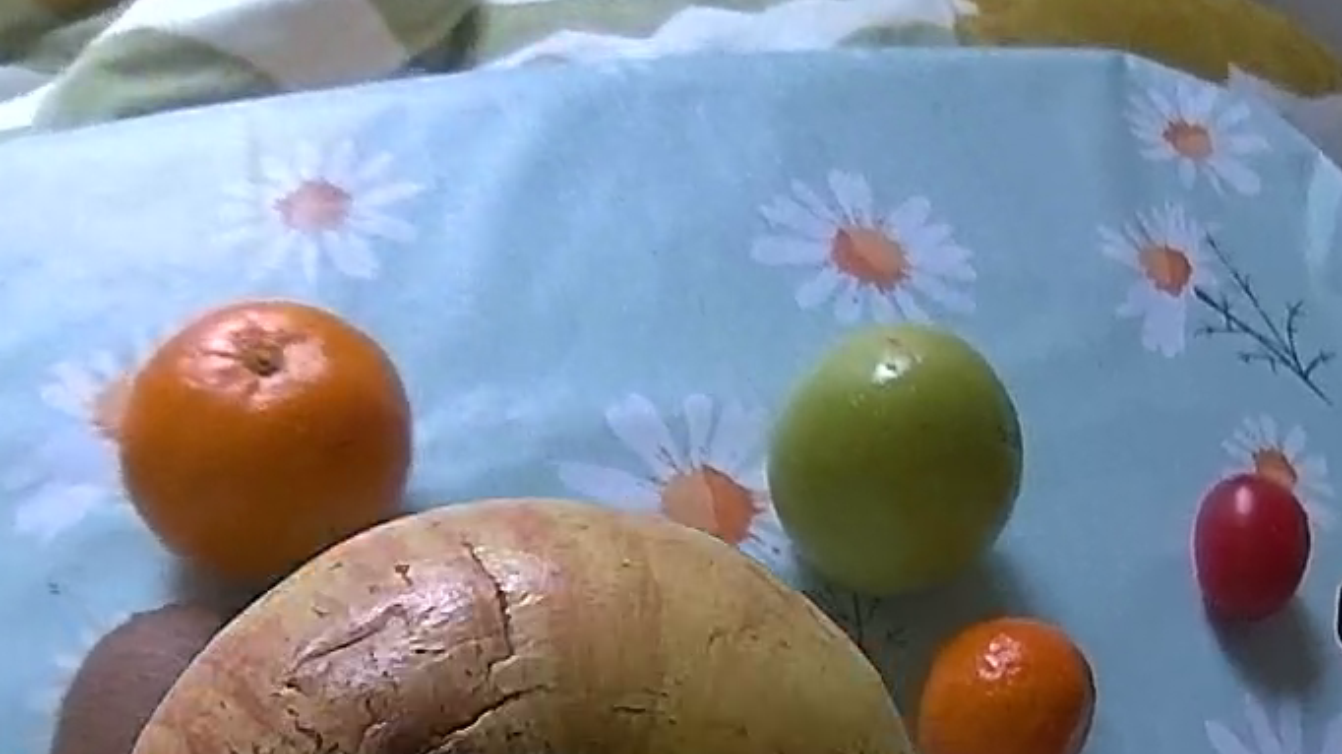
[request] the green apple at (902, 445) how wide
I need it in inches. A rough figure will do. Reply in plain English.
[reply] The green apple at (902, 445): about 2 in.
